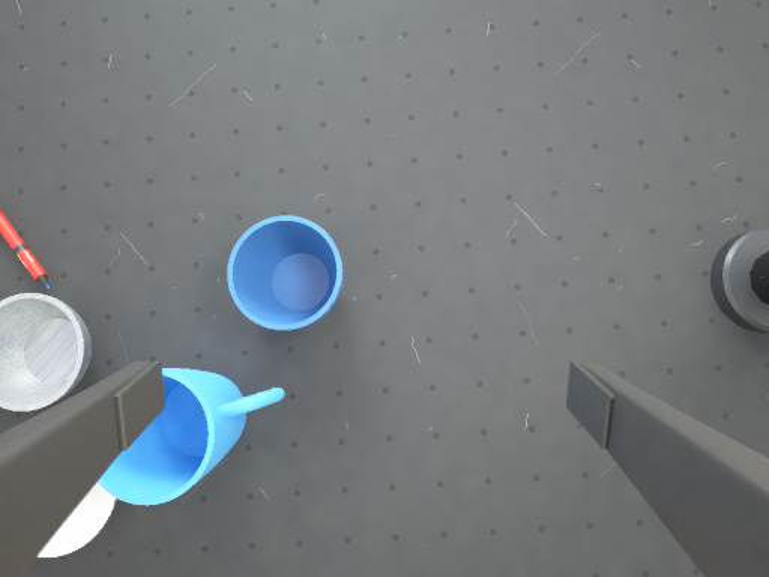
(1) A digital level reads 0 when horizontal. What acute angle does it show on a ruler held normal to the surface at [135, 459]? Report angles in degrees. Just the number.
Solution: 5
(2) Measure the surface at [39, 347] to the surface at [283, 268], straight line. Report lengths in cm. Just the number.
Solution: 22.4
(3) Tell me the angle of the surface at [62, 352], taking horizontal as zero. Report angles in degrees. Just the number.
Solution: 0
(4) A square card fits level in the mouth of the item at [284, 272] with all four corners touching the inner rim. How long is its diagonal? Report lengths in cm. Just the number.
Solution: 8.0
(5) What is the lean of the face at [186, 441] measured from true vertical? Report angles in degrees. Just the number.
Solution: 90
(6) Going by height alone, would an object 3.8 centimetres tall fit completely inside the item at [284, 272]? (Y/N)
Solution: Y
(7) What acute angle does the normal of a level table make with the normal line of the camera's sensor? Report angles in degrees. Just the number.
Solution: 6
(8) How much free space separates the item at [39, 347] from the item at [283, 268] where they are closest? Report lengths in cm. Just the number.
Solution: 13.2
